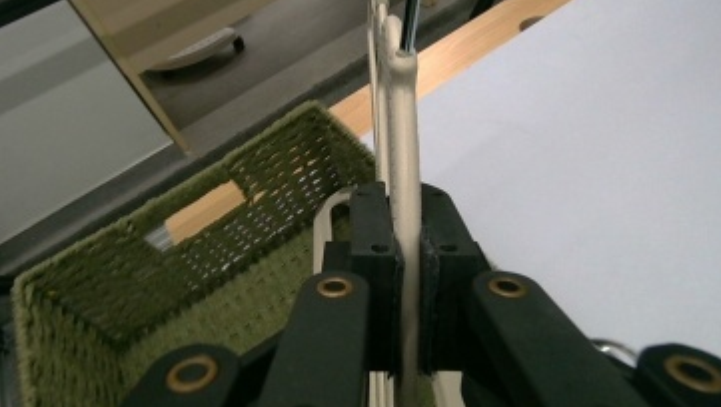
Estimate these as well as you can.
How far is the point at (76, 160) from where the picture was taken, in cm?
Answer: About 130.4 centimetres.
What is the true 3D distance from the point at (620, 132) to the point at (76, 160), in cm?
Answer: Roughly 143.1 centimetres.
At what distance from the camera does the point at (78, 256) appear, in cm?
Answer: Looks like 31.2 centimetres.
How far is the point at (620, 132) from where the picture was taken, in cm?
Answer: Approximately 42.2 centimetres.
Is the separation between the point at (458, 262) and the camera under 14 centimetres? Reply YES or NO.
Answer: YES
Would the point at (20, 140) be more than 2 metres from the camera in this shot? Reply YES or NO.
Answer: NO
